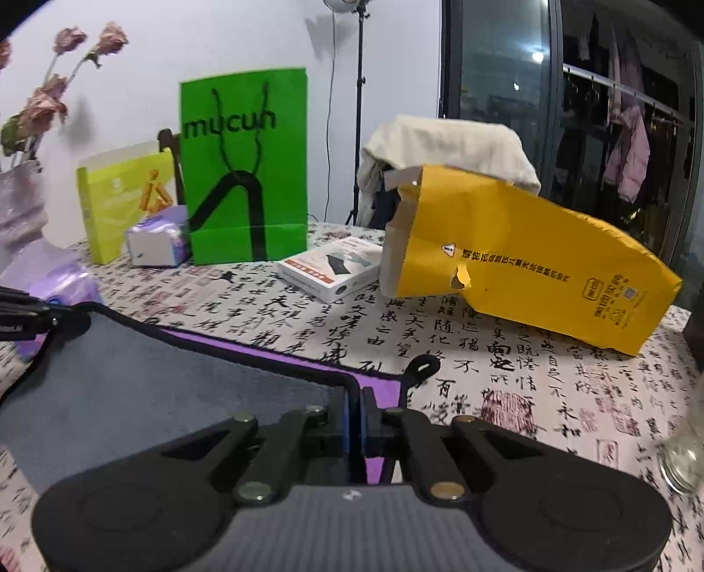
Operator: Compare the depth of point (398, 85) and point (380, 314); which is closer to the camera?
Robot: Point (380, 314)
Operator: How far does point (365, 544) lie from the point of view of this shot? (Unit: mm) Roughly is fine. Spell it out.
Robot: Forty-two millimetres
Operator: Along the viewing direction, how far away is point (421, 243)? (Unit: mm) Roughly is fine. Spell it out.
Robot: Two hundred twenty-three millimetres
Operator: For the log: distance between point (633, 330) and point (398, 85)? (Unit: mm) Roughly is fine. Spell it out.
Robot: One thousand six hundred forty-one millimetres
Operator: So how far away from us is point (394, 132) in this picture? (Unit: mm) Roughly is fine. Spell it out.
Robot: One thousand eighty millimetres
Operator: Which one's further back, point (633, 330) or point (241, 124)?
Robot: Point (241, 124)
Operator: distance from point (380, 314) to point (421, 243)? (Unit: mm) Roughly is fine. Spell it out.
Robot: One hundred twenty-eight millimetres
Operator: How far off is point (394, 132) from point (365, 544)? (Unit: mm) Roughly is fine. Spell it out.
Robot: One thousand two hundred seventy-two millimetres
